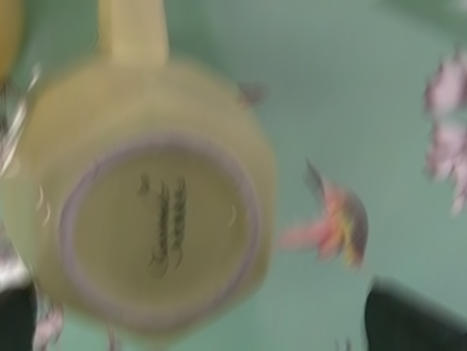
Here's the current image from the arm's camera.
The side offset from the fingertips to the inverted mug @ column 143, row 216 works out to 0.013 m to the left.
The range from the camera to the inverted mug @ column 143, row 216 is 0.131 m.
